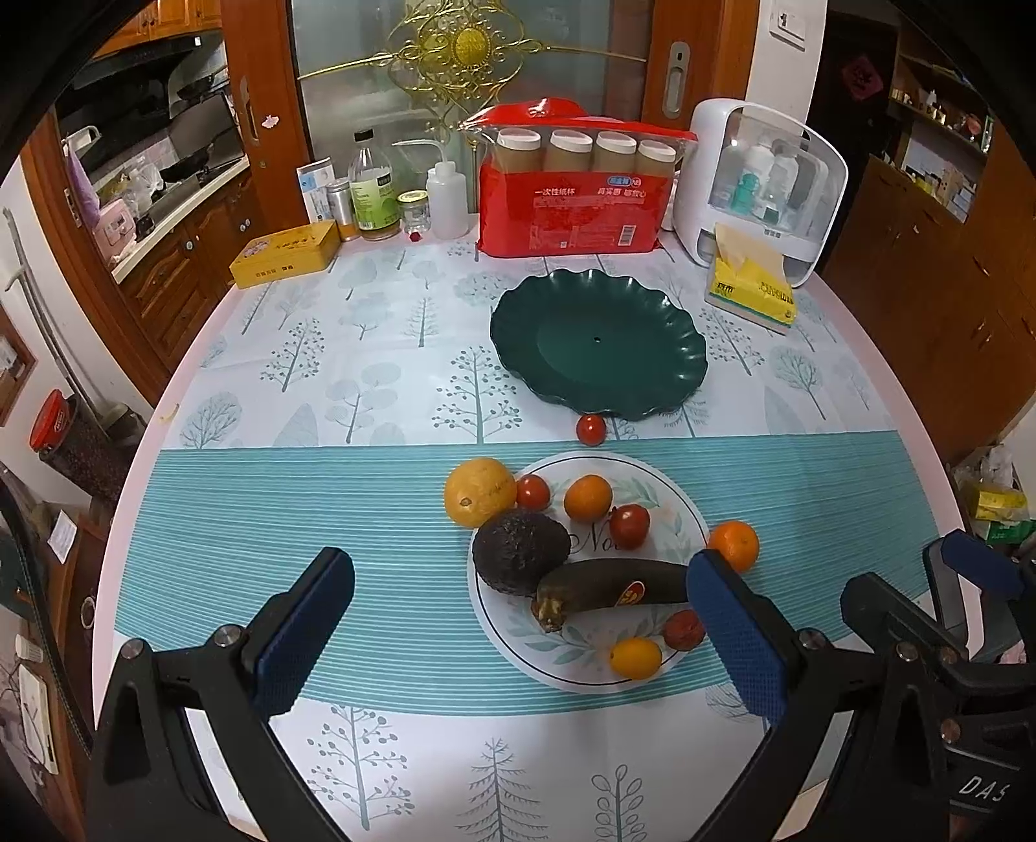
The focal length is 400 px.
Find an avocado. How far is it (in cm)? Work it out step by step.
Pixel: (519, 545)
Edges: (486, 584), (547, 516)
Apparent size = √((547 − 486)² + (584 − 516)²) = 91 px
Actual size ≈ 6.1 cm
Distance from the camera = focal length × actual size / apparent size = 400 × 6.1 / 91 = 26.8 cm
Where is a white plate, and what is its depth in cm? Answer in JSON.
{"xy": [570, 659], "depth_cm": 25.5}
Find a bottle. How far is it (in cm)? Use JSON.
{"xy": [372, 188], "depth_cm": 50.7}
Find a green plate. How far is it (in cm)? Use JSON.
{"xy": [591, 340], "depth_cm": 43.1}
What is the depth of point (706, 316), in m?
0.481
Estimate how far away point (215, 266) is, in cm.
121.2
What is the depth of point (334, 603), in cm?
9.3
